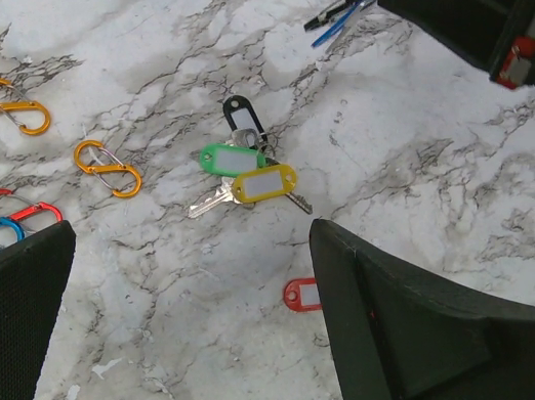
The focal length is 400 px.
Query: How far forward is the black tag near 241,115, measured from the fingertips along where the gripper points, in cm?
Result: Looks like 15.1 cm.
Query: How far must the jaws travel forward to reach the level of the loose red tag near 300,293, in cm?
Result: Roughly 3.6 cm ahead of the tips.
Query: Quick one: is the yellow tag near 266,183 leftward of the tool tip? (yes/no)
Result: no
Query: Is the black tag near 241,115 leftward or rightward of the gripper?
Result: The black tag near 241,115? right.
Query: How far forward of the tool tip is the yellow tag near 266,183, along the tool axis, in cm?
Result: Still 10.2 cm.
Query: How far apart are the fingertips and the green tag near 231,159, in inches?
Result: My estimate: 5.8 in.
